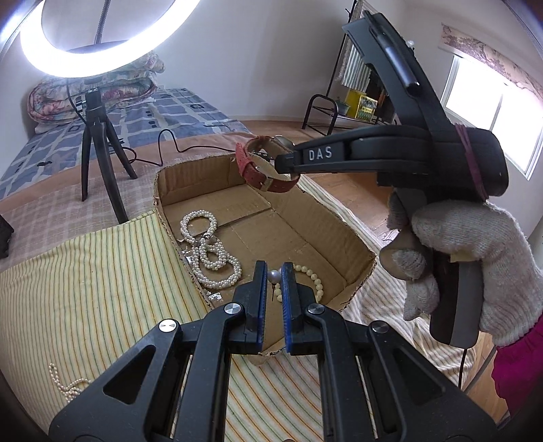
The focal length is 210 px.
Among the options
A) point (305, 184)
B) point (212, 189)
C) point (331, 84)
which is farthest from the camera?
point (331, 84)

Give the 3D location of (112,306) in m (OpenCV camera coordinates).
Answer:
(-0.172, 0.100, 0.160)

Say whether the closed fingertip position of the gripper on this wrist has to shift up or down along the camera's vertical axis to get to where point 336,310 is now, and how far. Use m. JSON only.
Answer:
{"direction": "down", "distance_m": 0.051}

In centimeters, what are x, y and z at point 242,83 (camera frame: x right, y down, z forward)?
(-24.9, -107.1, 147.5)

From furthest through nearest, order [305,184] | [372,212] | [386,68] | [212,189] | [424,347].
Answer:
[372,212]
[305,184]
[212,189]
[424,347]
[386,68]

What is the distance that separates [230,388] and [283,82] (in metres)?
2.043

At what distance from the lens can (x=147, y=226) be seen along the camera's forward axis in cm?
25.6

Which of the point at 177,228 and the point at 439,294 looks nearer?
the point at 439,294

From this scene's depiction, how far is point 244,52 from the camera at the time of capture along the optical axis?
1.276 metres

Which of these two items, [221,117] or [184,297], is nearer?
[184,297]

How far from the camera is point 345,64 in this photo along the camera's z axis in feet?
4.519

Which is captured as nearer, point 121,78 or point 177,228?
point 177,228

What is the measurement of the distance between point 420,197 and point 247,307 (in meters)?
0.095

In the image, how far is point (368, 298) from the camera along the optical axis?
24.4cm

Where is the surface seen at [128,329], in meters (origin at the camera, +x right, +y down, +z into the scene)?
(-0.144, 0.116, 0.148)

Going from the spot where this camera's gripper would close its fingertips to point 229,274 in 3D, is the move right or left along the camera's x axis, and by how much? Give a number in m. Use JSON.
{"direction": "left", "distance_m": 0.048}

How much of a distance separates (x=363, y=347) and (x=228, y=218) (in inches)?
9.92

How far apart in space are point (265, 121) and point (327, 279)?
1.826 m

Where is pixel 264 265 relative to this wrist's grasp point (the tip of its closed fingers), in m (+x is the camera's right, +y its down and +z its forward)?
(-0.004, -0.007, -0.019)

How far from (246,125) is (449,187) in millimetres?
1734

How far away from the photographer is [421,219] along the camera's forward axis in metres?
0.078

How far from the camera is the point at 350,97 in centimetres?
175.3

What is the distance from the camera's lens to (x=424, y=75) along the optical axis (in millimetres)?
61

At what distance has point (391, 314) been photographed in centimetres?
22.3

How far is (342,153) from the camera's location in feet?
0.292

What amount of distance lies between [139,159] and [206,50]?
1324 millimetres

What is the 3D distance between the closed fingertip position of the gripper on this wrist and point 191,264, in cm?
13.1
